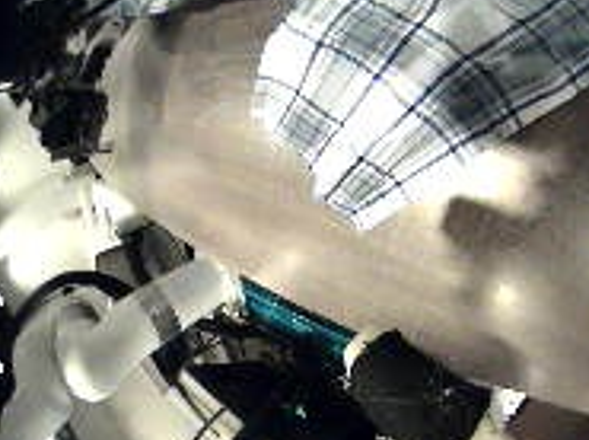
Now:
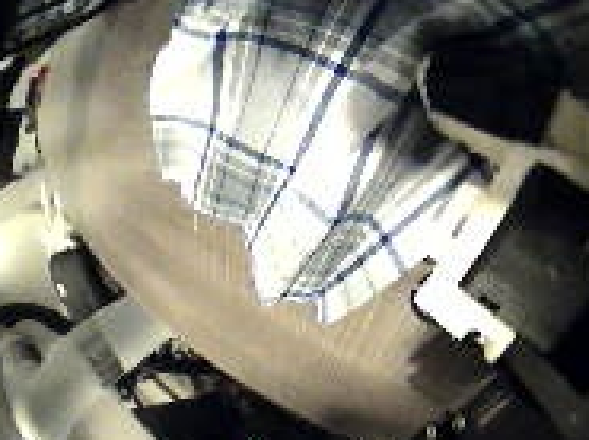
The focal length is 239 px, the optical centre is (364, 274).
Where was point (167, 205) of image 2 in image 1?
[253, 154]
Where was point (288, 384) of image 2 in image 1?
[339, 285]
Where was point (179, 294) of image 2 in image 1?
[255, 226]
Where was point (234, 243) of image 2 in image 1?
[308, 169]
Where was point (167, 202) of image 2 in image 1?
[254, 151]
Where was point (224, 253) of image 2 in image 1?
[300, 177]
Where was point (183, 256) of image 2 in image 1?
[263, 190]
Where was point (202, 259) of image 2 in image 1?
[280, 188]
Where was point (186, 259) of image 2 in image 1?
[266, 192]
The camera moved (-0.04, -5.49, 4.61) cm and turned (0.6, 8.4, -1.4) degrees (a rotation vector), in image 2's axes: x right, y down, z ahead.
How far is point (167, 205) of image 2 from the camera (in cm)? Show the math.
In image 1: (253, 154)
Lens distortion: too large to triangulate
Depth by eye: about 10.0 cm
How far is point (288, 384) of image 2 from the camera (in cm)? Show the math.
In image 1: (339, 285)
Lens distortion: too large to triangulate
Depth by eye: about 13.0 cm
